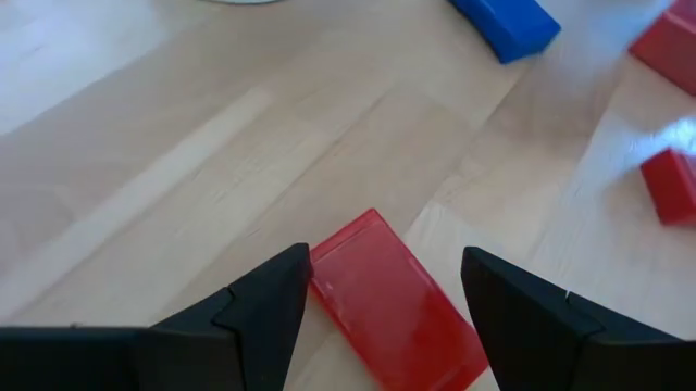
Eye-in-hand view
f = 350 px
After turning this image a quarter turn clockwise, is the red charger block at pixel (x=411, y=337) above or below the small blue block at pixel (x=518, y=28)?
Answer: Above
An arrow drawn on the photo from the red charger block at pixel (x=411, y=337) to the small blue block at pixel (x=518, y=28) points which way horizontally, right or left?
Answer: Right
